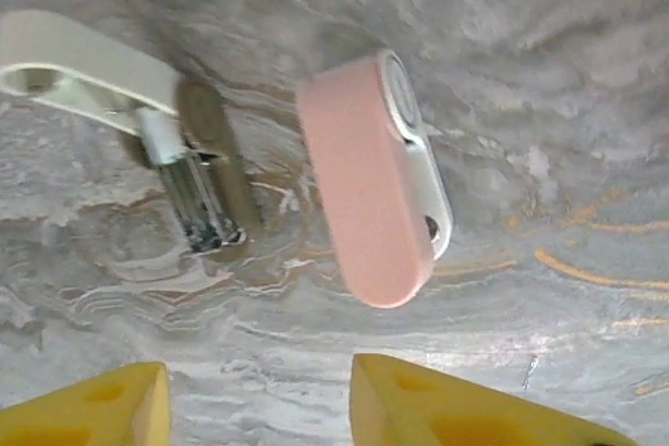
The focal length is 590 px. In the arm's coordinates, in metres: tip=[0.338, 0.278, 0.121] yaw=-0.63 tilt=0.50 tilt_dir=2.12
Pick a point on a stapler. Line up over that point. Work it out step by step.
Stapler: pixel (371, 181)
Spot straight below the gripper: (373, 244)
Gap right in the image ≈ -0.002 m
Gap up in the image ≈ 0.016 m
Image right, in the arm's axes = (cos(yaw), sin(yaw)) = (cos(-0.63), sin(-0.63)) = (0.808, -0.589)
Image up, in the arm's axes = (-sin(yaw), cos(yaw)) = (0.589, 0.808)
Move = gap right × image right + gap up × image up = -0.002 × (0.808, -0.589) + 0.016 × (0.589, 0.808) = (0.008, 0.014) m
Target = tip + move = (0.338, 0.278) + (0.008, 0.014) = (0.346, 0.292) m
Distance to move = √(0.008² + 0.014²) = 0.016 m
Already lined up (within 0.02 m)? 0.016 < 0.02, so yes
